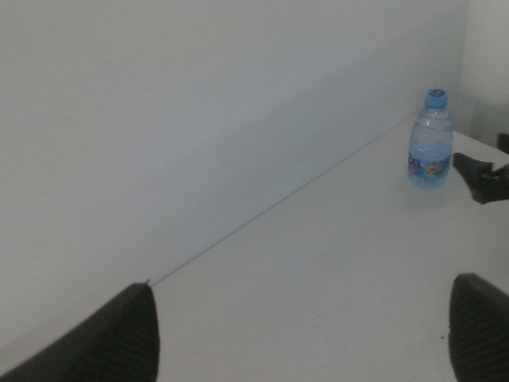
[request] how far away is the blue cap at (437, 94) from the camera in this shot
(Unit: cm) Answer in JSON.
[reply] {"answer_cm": 69.9}
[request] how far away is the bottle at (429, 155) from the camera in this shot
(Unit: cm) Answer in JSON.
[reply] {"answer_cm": 74.7}
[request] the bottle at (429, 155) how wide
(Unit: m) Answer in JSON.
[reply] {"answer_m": 0.062}
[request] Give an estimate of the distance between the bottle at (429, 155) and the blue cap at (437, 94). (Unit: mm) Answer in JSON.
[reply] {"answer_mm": 97}
